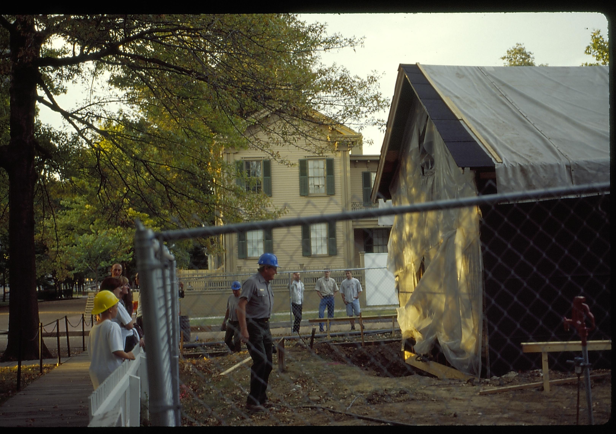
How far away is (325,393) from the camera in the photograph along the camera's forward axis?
26.4ft

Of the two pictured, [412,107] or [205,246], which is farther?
[205,246]

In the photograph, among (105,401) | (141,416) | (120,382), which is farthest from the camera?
(141,416)

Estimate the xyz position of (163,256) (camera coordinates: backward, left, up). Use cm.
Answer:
(-293, 79, -21)

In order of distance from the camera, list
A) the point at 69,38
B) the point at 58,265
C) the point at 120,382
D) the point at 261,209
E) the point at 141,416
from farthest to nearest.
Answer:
the point at 58,265
the point at 261,209
the point at 69,38
the point at 141,416
the point at 120,382

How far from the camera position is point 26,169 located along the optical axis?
41.3 feet

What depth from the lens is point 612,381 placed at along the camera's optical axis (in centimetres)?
367

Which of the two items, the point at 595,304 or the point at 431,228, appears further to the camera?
the point at 431,228

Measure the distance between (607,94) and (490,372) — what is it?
207 inches

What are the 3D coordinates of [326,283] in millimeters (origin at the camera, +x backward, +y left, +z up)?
(-16344, -563, -2028)

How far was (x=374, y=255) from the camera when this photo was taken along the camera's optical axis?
79.4ft

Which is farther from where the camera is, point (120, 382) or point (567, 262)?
point (567, 262)

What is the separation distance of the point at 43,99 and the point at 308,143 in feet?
21.7

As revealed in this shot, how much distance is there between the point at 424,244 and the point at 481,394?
3.42 meters

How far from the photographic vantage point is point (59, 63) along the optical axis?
1219 cm

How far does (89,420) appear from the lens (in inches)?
153

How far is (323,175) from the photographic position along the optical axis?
28.0 m

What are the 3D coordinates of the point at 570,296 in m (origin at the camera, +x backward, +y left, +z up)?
(-7.75, -3.78, -1.15)

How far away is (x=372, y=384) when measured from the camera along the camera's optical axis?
27.5 ft

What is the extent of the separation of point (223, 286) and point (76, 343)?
520cm

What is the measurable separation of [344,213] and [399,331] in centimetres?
1370

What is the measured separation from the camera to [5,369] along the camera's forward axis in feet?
35.6

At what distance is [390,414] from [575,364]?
88.0 inches
